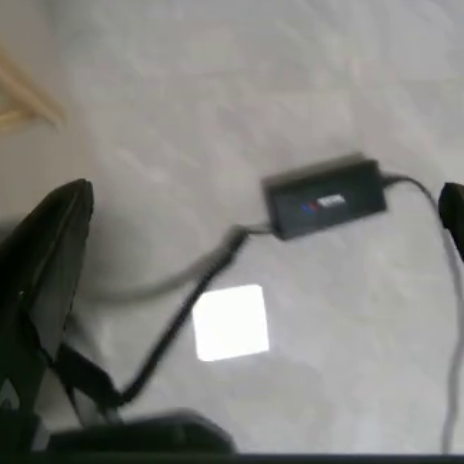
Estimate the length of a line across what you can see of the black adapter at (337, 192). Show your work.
True size ≈ 21.5 cm
Opposite edges: (268, 211), (381, 180)
Apparent size = √((381 − 268)² + (211 − 180)²) = 117 px
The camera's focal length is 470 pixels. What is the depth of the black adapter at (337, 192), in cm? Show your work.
Distance = focal length × true size / apparent size = 470 × 21.5 / 117 = 86.4 cm
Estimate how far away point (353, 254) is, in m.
0.899
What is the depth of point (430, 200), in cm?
92.7
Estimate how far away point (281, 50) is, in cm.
85.9
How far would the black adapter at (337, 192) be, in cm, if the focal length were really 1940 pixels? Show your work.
Distance = focal length × true size / apparent size = 1940 × 21.5 / 117 = 356.5 cm
